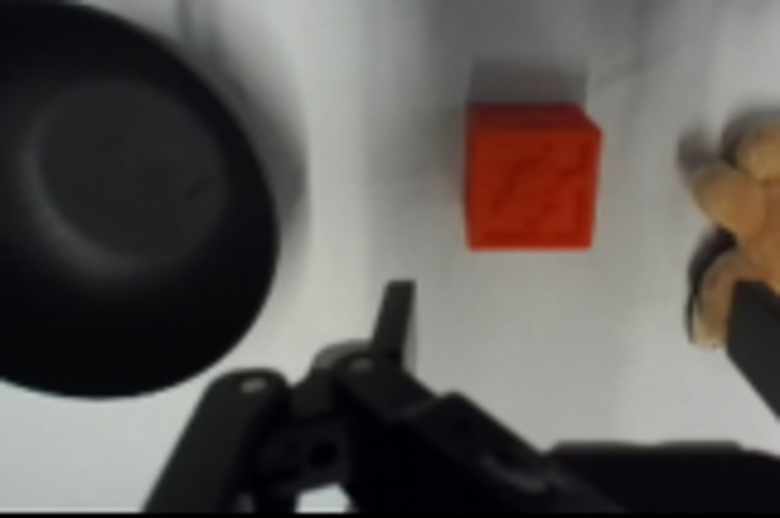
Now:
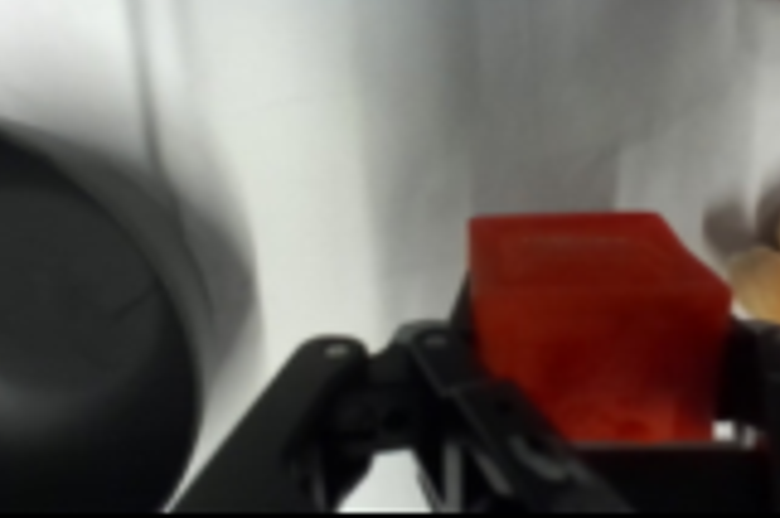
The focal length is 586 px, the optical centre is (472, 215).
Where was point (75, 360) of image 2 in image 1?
[153, 229]
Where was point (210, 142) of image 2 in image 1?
[277, 51]
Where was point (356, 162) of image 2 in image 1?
[397, 75]
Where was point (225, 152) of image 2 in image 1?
[289, 60]
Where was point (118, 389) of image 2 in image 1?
[188, 255]
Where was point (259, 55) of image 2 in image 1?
out of view
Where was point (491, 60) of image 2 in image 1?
out of view
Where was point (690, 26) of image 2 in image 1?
out of view
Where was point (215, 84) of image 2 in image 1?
[284, 1]
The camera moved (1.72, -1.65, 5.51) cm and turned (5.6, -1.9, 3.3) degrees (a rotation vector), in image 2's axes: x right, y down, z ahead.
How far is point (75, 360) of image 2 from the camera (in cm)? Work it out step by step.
In image 1: (153, 229)
Lens distortion: small
With the camera's turn undone = (153, 229) rotated by (-5.6, 1.9, -3.3) degrees = (178, 304)
Disparity in x = 178 - 75 = 103 px
Pixels from centre = 178 - 472 = -294 px
Depth = (focal length × move right - pixels from centre × move ahead) / disparity = (586 × 1.72 - (-294) × 5.51) / 103 = (1007.92 - (-1619.94)) / 103 = 2627.86 / 103 = 25.5 cm
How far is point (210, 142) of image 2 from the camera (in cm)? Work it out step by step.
In image 1: (277, 51)
Lens distortion: small
With the camera's turn undone = (277, 51) rotated by (-5.6, 1.9, -3.3) degrees = (295, 123)
Disparity in x = 295 - 210 = 85 px
Pixels from centre = 295 - 472 = -177 px
Depth = (focal length × move right - pixels from centre × move ahead) / disparity = (586 × 1.72 - (-177) × 5.51) / 85 = (1007.92 - (-975.27)) / 85 = 1983.19 / 85 = 23.3 cm
